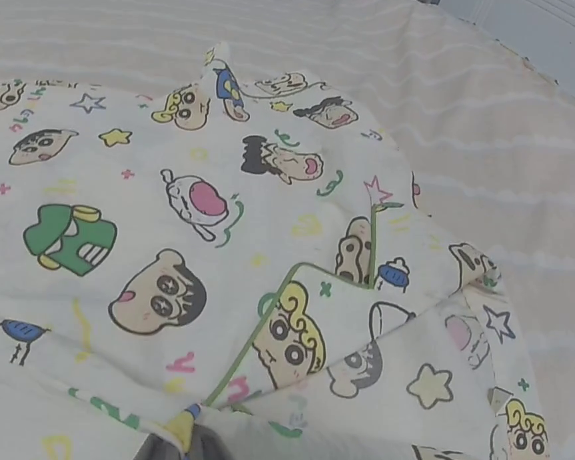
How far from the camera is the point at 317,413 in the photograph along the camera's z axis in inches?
5.81

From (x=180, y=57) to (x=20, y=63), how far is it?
17.1 cm

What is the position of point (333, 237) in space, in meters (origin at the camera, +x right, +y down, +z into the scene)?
(0.027, 0.004, 0.206)

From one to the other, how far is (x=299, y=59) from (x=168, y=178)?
0.320 metres

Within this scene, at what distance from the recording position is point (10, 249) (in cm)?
13.5

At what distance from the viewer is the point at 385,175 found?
0.790 ft

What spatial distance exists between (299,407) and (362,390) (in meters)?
0.038

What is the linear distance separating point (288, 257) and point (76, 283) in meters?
0.108

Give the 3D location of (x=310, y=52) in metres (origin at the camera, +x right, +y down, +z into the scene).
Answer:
(0.044, -0.254, 0.484)

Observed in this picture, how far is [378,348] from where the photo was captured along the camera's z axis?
0.602ft

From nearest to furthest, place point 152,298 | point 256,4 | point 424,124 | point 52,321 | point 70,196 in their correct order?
point 52,321 → point 152,298 → point 70,196 → point 424,124 → point 256,4

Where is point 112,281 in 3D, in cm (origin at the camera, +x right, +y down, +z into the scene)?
(-8.2, 2.5, 14.8)

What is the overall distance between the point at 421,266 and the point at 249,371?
0.389 ft

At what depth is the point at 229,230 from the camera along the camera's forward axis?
19.4cm

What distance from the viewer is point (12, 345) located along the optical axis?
8.9 centimetres

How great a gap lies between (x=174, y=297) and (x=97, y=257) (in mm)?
46

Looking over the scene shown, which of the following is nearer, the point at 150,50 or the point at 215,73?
the point at 215,73

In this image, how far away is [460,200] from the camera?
12.69 inches

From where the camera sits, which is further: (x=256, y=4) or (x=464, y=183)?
(x=256, y=4)

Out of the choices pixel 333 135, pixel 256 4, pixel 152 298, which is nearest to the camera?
pixel 152 298

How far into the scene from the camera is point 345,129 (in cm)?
25.2

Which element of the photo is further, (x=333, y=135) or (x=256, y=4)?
(x=256, y=4)

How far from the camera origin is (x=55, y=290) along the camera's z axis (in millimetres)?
133
